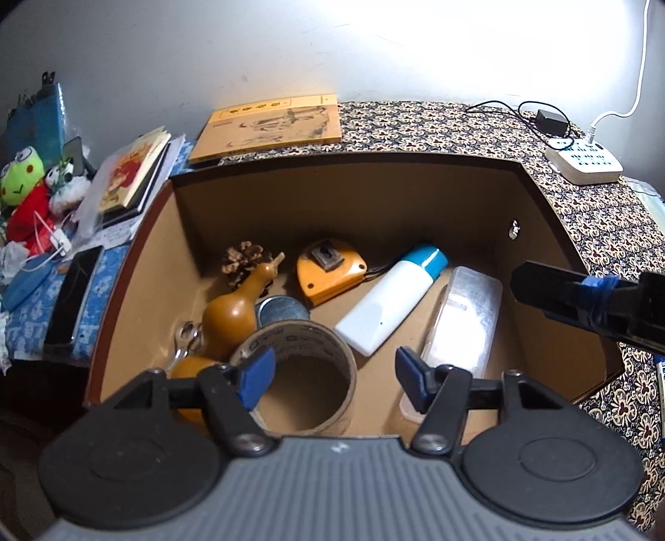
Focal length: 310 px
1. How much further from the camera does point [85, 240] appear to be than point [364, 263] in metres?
Relative to the camera, point [85, 240] is deeper than point [364, 263] by 0.085 metres.
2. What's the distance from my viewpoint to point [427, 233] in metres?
The distance from the camera to point [427, 233] is 0.301 metres.
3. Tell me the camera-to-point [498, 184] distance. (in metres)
Point [498, 184] is at a depth of 0.251 metres.
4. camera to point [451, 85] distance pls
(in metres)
The z-distance from the camera to point [451, 85] is 0.517 metres.
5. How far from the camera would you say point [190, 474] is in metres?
Measured from the camera, point [190, 474] is 0.045 metres away.
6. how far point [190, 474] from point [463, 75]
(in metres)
The actual distance between point [190, 474] and point [463, 75] is close to 0.689 metres.
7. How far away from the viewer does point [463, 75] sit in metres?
Point [463, 75] is at a depth of 0.496 metres.
